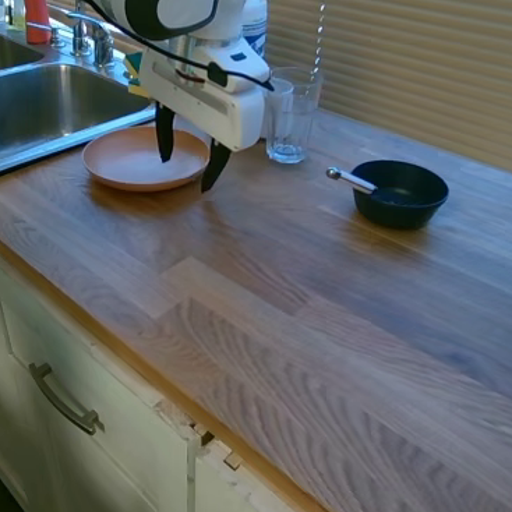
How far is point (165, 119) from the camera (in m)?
0.757
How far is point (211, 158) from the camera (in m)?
0.713
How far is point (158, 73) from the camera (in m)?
0.722
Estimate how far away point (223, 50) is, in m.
0.626
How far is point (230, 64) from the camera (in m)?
0.617
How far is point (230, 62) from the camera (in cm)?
62.0
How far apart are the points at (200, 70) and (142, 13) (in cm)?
12.0
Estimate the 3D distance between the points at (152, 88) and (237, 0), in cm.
19.0
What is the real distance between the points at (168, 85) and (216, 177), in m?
0.138
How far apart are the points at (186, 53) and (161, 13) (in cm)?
10.1
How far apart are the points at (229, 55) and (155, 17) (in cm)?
12.2
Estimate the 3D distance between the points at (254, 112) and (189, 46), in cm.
10.6
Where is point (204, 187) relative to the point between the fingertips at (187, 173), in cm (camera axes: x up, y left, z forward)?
-2.1, -2.3, -3.6
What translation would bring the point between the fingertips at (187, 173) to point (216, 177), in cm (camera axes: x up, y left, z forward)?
-0.8, -4.0, -3.7
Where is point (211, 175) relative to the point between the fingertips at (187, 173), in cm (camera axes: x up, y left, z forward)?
-0.5, -3.2, -5.5
